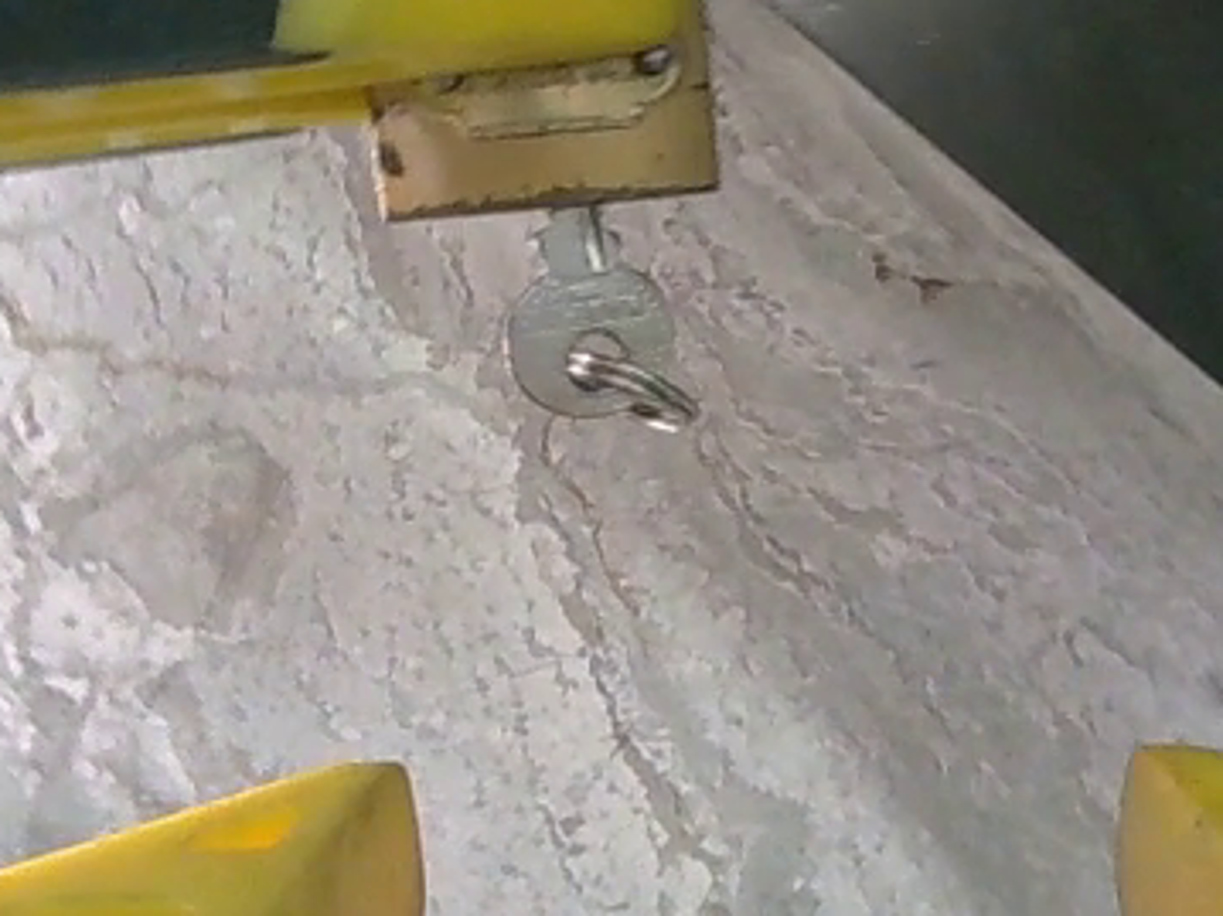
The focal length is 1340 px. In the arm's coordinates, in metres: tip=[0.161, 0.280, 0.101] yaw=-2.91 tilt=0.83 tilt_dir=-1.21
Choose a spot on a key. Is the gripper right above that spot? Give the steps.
Key: pixel (591, 335)
Where the gripper would land: (865, 830)
Gap right in the image: about -0.019 m
Gap up in the image: about 0.043 m
Image right, in the arm's axes = (cos(yaw), sin(yaw)) = (cos(-2.91), sin(-2.91)) = (-0.973, -0.230)
Image up, in the arm's axes = (-sin(yaw), cos(yaw)) = (0.230, -0.973)
Move = gap right * image right + gap up * image up = -0.019 * (-0.973, -0.230) + 0.043 * (0.230, -0.973) = (0.028, -0.037) m
New position = tip + move = (0.161, 0.280) + (0.028, -0.037) = (0.189, 0.243) m
Distance to move = sqrt(0.028^2 + (-0.037)^2) = 0.046 m
Lined up (within 0.02 m)? 0.046 >= 0.02, so no
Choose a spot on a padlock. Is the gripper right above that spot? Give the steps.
Padlock: pixel (543, 141)
Where the gripper would land: (865, 830)
Gap right in the image: about -0.018 m
Gap up in the image: about 0.054 m
Image right, in the arm's axes = (cos(yaw), sin(yaw)) = (cos(-2.91), sin(-2.91)) = (-0.973, -0.230)
Image up, in the arm's axes = (-sin(yaw), cos(yaw)) = (0.230, -0.973)
Move = gap right * image right + gap up * image up = -0.018 * (-0.973, -0.230) + 0.054 * (0.230, -0.973) = (0.030, -0.048) m
New position = tip + move = (0.161, 0.280) + (0.030, -0.048) = (0.191, 0.232) m
Distance to move = sqrt(0.030^2 + (-0.048)^2) = 0.057 m
Lined up (within 0.02 m)? 0.057 >= 0.02, so no
